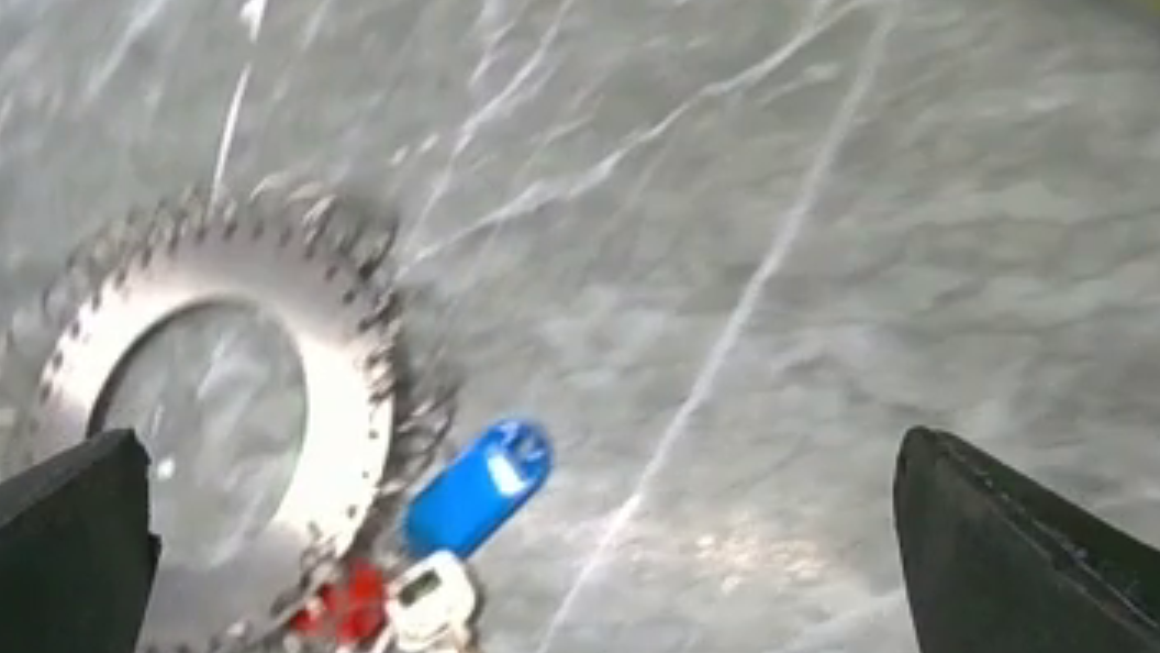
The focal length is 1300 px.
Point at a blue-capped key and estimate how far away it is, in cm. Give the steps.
Position in the image: (509, 463)
Opposite edges: (416, 554), (541, 428)
Size in the image = √((541 − 416)² + (554 − 428)²) = 177 px
Real size ≈ 4.9 cm
Depth = focal length × real size / size in the image = 1300 × 4.9 / 177 = 36.0 cm
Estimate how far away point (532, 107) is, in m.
0.390
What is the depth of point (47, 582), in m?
0.119
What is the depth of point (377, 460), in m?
0.374
